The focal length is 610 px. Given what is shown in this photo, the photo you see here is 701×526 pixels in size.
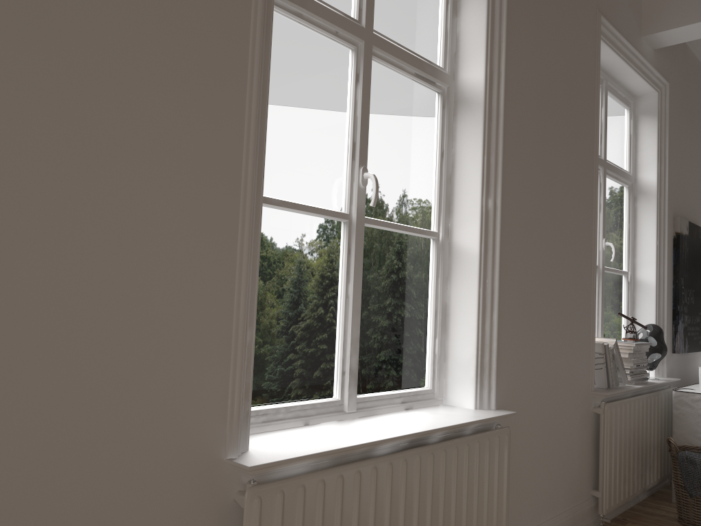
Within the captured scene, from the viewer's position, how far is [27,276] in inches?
43.2

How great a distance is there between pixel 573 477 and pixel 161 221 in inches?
93.5

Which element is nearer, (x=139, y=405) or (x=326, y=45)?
(x=139, y=405)

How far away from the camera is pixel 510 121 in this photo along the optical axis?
2432mm

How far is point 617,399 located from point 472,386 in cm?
131

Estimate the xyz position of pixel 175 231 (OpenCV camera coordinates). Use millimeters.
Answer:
(-380, -69, 1320)

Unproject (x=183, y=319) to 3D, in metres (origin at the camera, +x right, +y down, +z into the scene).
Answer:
(-0.37, 0.12, 1.33)

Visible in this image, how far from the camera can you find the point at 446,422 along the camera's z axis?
1989 mm

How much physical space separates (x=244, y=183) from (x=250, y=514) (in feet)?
2.50

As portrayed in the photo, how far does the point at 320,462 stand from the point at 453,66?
1.65 metres

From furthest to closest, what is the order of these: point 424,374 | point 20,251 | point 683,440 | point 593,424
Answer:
point 683,440 → point 593,424 → point 424,374 → point 20,251

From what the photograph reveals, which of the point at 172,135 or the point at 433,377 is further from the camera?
the point at 433,377

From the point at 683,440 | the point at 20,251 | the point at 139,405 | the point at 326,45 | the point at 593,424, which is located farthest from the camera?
the point at 683,440

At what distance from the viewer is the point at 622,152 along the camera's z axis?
398 centimetres

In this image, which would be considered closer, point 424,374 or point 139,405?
point 139,405

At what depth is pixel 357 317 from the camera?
6.59 feet

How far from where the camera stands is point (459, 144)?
2413mm

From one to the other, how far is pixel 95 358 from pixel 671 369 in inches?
152

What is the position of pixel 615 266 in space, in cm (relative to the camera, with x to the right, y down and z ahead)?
(168, 2, 385)

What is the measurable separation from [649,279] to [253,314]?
325 cm

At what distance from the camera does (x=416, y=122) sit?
232 cm

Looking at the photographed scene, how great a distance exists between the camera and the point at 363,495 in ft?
5.39

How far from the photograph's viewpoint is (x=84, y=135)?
3.86ft
